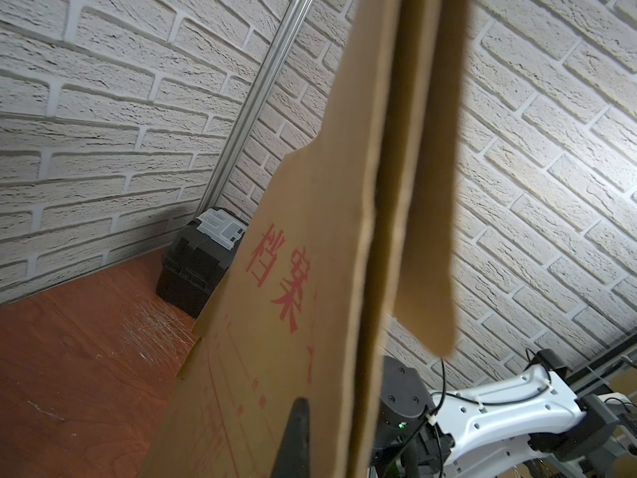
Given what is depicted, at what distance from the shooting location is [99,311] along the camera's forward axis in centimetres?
51.8

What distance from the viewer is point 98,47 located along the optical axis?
0.366m

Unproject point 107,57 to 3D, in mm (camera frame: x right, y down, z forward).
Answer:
(-288, -231, 381)

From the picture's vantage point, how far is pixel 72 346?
44.9 centimetres

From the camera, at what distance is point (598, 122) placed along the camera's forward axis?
1.807 feet

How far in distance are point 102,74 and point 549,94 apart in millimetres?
770

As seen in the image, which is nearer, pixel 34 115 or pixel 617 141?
pixel 34 115

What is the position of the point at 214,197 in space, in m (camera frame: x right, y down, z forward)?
(-0.305, -0.111, 0.814)

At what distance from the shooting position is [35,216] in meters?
0.421

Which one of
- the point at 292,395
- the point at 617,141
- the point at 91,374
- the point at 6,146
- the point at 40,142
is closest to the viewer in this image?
the point at 292,395

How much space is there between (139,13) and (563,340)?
1.017 metres

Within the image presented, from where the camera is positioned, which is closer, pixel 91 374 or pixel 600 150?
pixel 91 374

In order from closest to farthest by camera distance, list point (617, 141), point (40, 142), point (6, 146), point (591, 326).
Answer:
point (6, 146) → point (40, 142) → point (617, 141) → point (591, 326)

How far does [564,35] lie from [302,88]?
516 mm

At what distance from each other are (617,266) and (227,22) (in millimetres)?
912

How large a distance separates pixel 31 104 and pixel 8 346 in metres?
0.331

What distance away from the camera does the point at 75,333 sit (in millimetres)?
467

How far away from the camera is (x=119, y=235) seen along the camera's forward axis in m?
0.604

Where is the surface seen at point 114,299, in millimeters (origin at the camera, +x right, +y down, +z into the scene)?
(-413, 116, 551)

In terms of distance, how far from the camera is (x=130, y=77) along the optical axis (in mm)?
426

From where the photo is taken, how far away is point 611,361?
63.0 cm

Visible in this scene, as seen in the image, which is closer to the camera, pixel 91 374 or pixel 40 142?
pixel 40 142

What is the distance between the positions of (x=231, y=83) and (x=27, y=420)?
0.642 m
